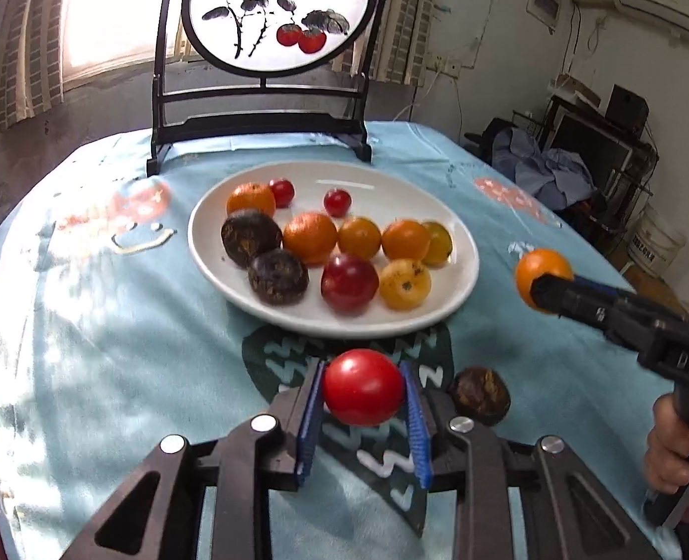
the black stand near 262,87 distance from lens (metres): 0.409
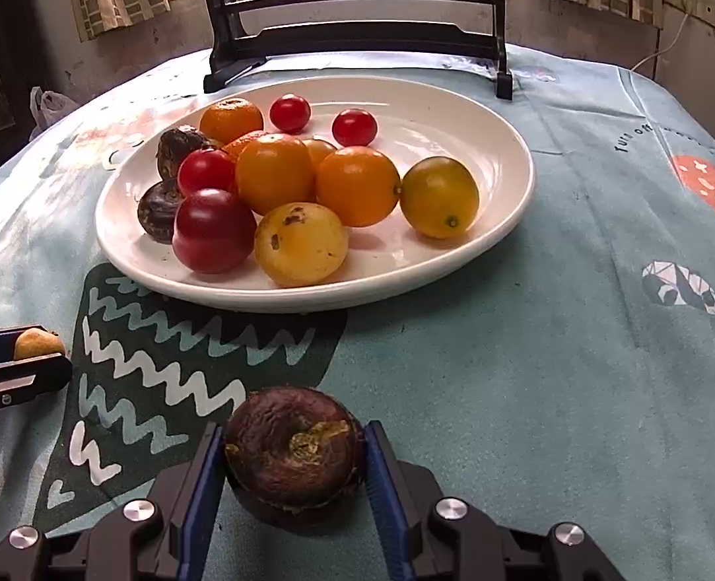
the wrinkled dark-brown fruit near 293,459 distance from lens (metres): 0.100
